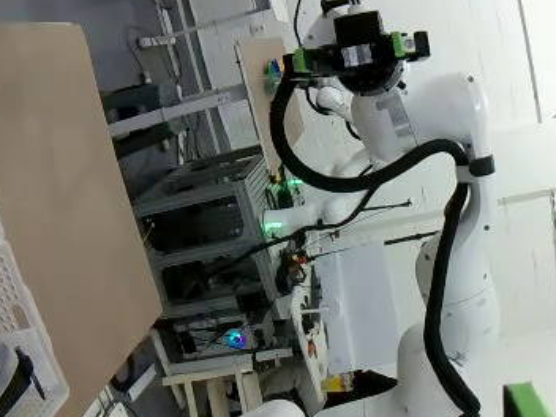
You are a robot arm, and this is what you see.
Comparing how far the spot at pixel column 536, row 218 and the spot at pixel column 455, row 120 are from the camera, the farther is the spot at pixel column 536, row 218.
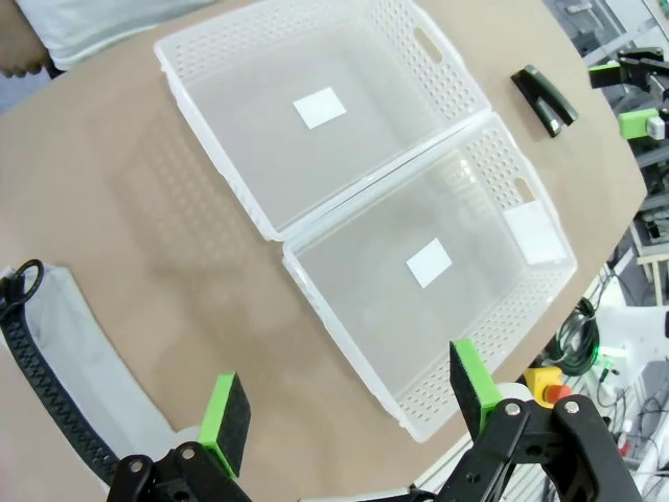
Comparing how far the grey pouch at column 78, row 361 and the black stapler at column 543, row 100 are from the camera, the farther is the black stapler.
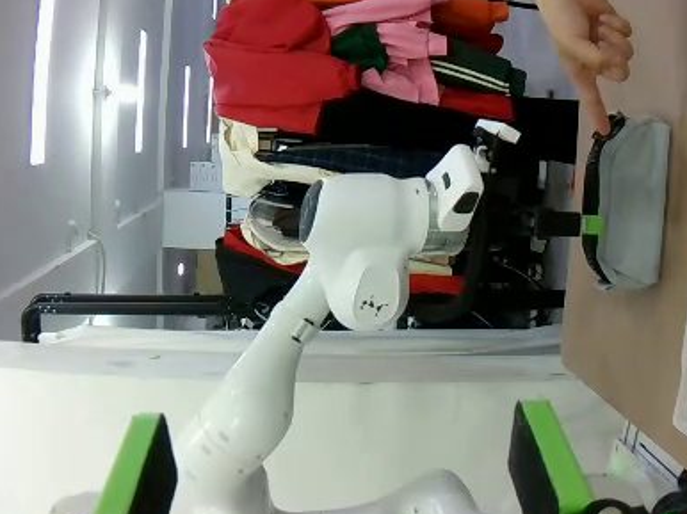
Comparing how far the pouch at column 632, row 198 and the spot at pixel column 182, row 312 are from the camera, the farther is the spot at pixel column 182, row 312.
